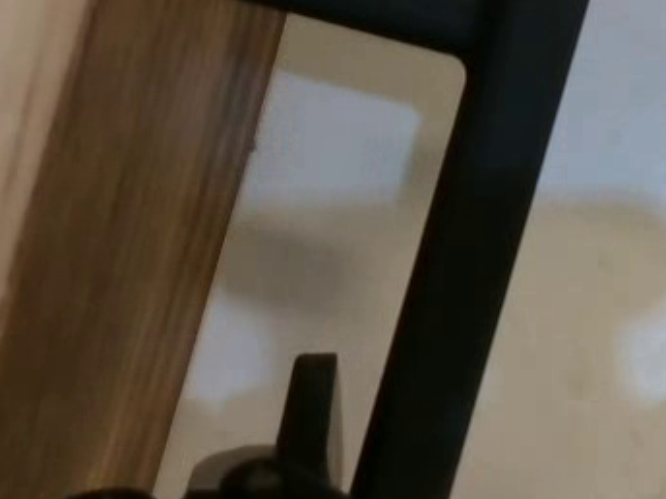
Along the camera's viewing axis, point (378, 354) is 25.0 centimeters out.
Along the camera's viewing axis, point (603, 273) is 24.3 centimeters out.
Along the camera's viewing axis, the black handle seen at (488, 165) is 16.9 centimeters out.
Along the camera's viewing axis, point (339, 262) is 25.1 centimeters out.
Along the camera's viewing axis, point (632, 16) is 24.1 centimeters out.
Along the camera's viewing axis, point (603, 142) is 24.2 centimeters out.
